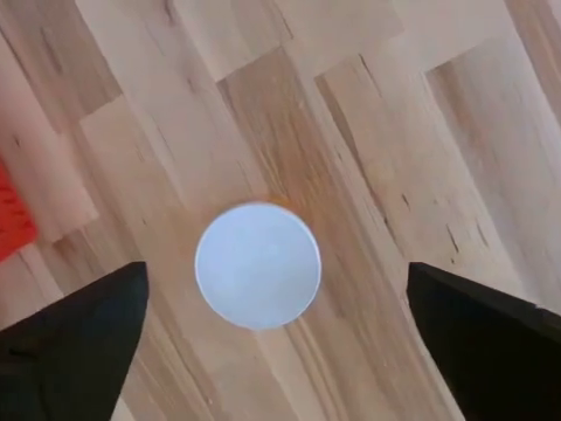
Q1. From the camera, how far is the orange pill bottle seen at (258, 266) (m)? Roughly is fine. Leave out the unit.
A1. 0.13

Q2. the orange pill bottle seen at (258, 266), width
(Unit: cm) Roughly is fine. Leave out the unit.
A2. 4

